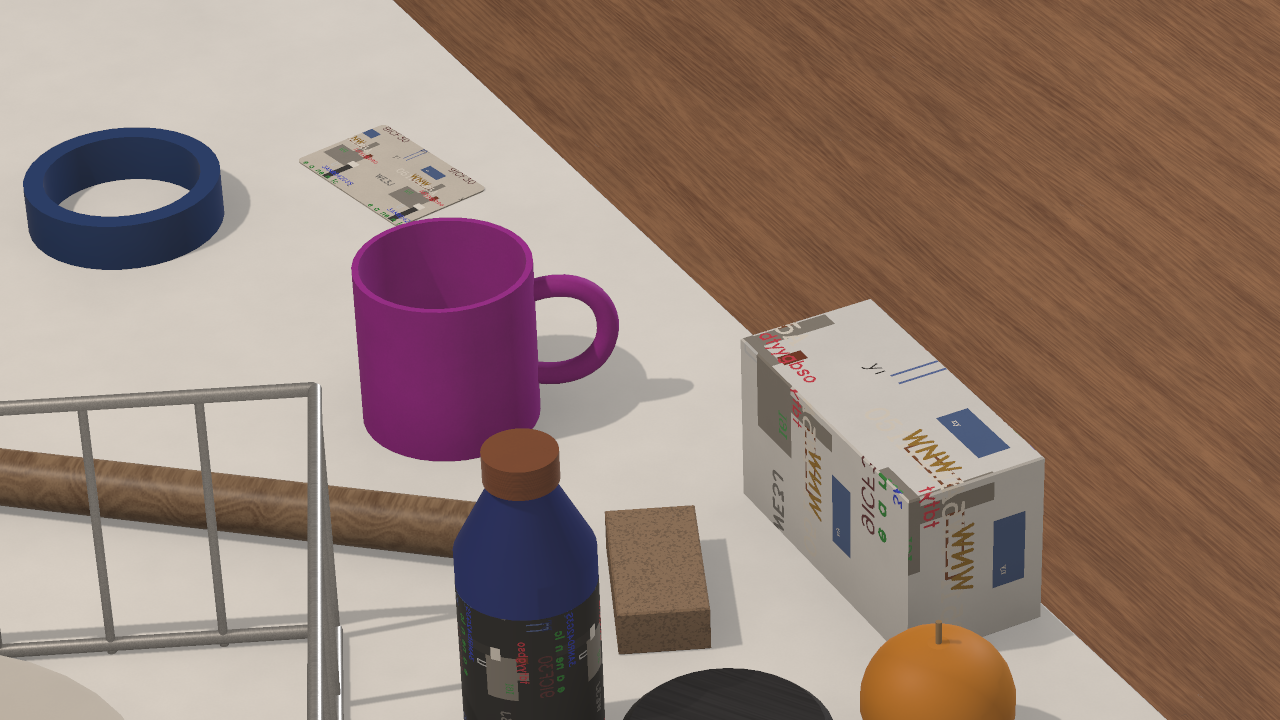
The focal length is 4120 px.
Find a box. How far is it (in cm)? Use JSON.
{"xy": [657, 580], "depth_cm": 170.7}
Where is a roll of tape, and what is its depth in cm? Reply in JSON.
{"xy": [127, 232], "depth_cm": 195.6}
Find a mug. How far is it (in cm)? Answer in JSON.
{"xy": [459, 335], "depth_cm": 178.7}
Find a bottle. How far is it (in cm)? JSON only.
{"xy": [527, 591], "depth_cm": 156.6}
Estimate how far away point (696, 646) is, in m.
1.700
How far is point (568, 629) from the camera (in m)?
1.583
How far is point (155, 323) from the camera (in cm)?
192.6
